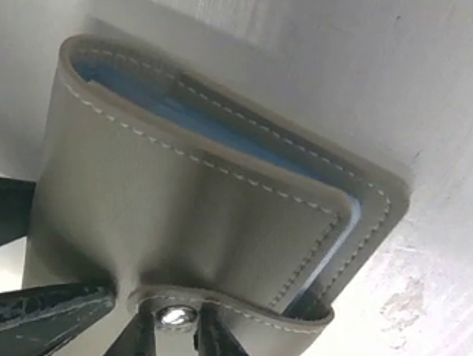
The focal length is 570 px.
Q1. What's the forward offset of the grey card holder at pixel (182, 196) from the fingertips along the tool axis? (Unit: mm) Just the number.
A1. 6

